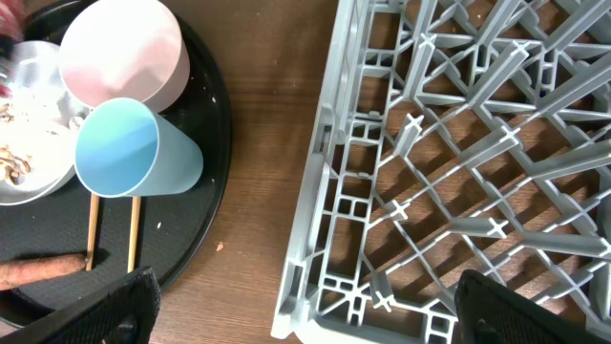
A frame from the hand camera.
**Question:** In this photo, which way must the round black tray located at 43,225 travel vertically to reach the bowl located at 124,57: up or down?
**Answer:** up

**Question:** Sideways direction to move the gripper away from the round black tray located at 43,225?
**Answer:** right

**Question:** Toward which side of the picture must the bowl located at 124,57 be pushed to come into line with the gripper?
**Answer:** right

